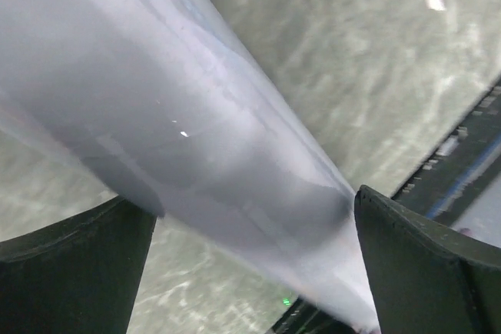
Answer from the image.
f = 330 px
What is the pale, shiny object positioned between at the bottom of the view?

It is between the two dark gripper fingers.

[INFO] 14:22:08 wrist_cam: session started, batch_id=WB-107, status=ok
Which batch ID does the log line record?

WB-107

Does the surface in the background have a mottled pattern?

Yes, the background surface is mottled.

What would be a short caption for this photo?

Glossy pale object between dark gripper fingers

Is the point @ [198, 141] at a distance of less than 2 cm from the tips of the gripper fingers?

no

